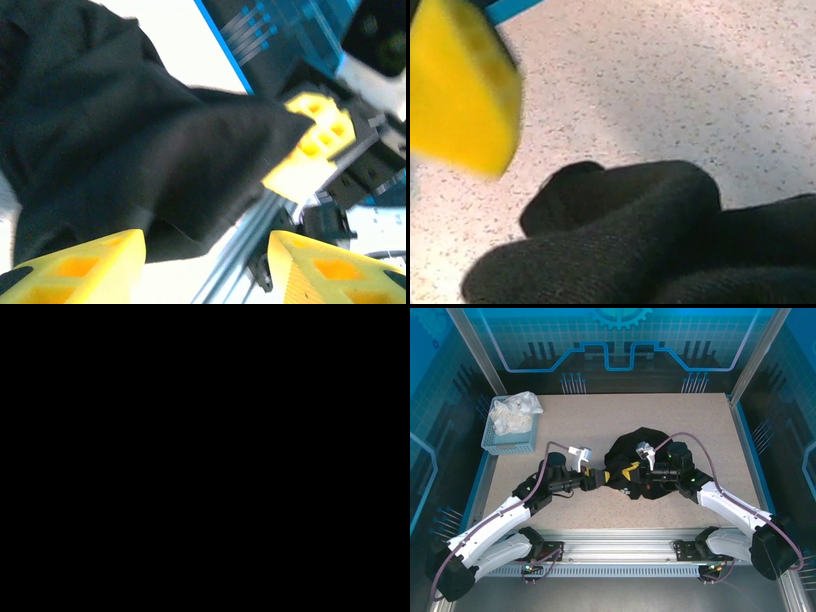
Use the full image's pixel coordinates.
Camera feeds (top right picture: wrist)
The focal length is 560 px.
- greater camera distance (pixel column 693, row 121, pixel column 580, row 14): pixel column 580, row 14
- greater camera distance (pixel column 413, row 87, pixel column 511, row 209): pixel column 511, row 209
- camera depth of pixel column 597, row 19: 581 mm
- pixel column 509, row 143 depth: 156 mm
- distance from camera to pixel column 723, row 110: 434 mm
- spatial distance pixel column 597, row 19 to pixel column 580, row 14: 27 mm
